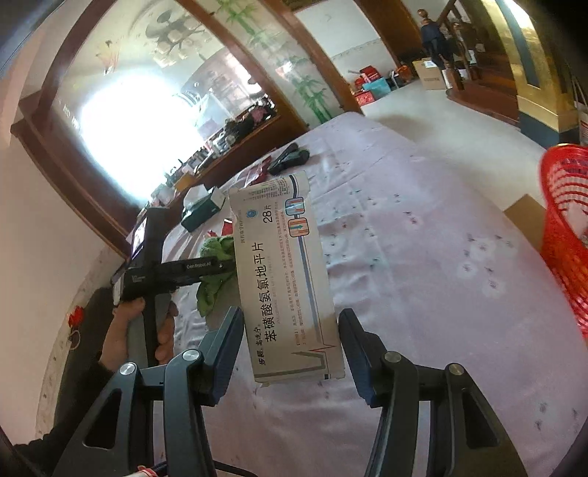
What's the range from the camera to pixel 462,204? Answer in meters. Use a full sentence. The camera is separated from pixel 462,204 by 0.175 meters.
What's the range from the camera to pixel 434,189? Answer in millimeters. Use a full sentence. Pixel 434,189 lies at roughly 211 millimeters from the camera.
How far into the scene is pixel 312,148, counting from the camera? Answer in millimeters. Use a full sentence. In this image, the depth of pixel 312,148 is roughly 528 millimeters.
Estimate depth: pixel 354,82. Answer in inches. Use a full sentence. The camera sees pixel 354,82 at a depth of 120.8 inches.
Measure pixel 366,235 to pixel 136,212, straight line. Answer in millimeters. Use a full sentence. The segment joining pixel 366,235 and pixel 136,212 has a length of 1603 millimeters.
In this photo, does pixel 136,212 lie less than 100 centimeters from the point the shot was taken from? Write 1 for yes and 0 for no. 0
